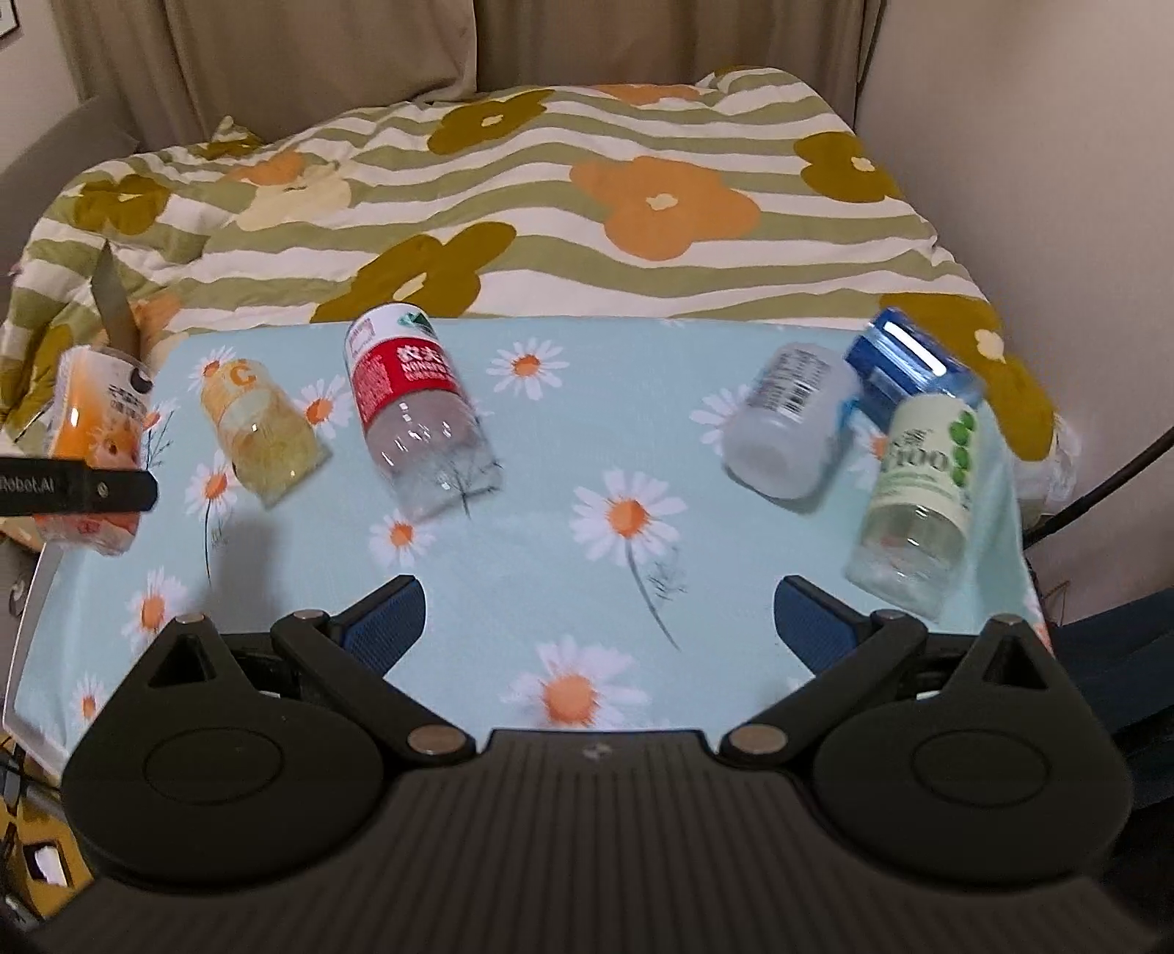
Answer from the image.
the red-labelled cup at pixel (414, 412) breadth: 6 centimeters
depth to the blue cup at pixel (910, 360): 28 centimeters
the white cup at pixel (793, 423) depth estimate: 26 centimeters
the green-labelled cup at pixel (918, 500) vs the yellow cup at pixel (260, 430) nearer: the green-labelled cup
